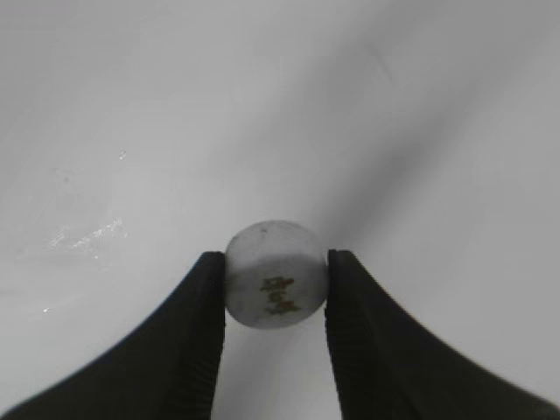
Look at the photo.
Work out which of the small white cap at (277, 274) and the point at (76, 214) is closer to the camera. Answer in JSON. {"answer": "small white cap at (277, 274)"}
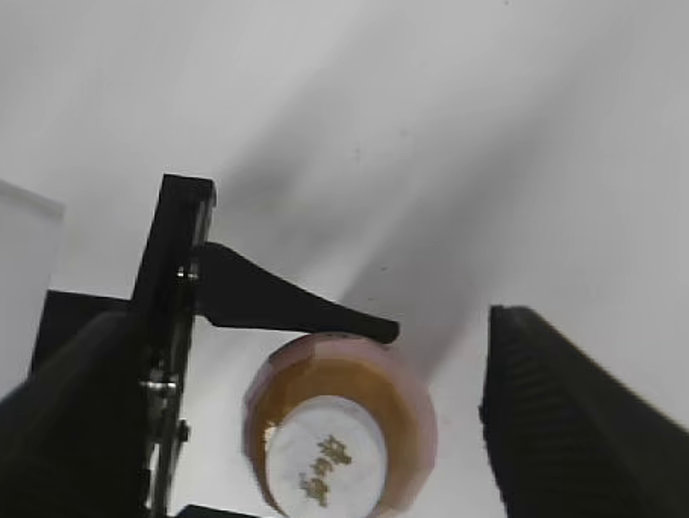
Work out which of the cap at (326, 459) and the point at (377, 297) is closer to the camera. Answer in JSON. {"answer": "cap at (326, 459)"}
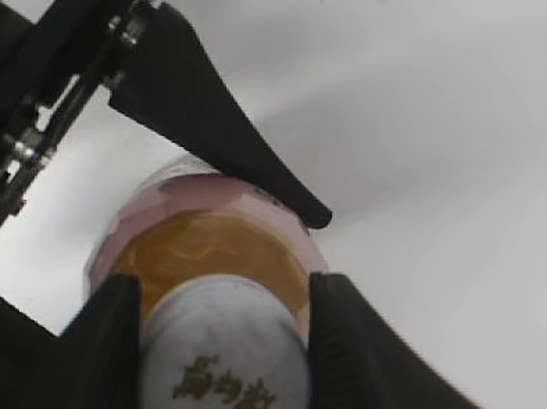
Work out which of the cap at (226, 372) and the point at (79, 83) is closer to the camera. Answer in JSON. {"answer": "cap at (226, 372)"}
